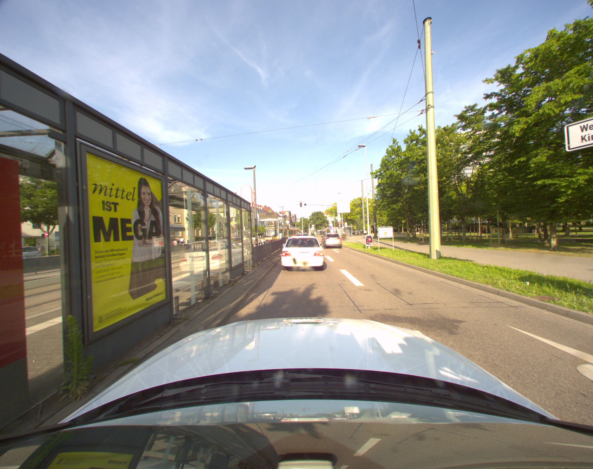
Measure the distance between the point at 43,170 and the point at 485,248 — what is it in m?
17.7

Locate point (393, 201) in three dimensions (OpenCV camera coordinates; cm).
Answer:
(1127, -376, 2692)

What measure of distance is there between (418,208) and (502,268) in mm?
14194

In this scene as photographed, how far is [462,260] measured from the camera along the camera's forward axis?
936cm

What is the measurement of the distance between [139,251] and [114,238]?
16.5 inches

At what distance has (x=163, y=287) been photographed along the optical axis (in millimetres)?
3224

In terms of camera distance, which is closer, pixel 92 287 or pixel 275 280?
pixel 92 287

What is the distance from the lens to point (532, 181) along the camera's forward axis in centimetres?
1021

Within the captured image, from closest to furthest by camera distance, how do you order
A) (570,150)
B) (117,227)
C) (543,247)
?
(117,227)
(570,150)
(543,247)

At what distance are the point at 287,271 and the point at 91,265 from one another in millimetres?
7334

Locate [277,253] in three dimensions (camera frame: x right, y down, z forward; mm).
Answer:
(-1702, 1418, 16003)

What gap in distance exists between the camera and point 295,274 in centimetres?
842

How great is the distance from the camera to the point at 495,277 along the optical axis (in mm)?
6337

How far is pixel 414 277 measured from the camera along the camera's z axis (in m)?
7.56

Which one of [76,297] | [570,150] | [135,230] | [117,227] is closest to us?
[76,297]

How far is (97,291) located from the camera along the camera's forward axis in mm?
2157

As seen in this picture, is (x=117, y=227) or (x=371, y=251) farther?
(x=371, y=251)

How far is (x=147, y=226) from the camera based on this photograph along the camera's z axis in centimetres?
293

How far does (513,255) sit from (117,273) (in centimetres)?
1380

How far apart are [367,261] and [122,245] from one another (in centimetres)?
1099

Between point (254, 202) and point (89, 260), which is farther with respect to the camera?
point (254, 202)

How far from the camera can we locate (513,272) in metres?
6.55

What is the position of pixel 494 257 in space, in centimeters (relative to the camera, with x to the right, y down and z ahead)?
(859, 106, 982)
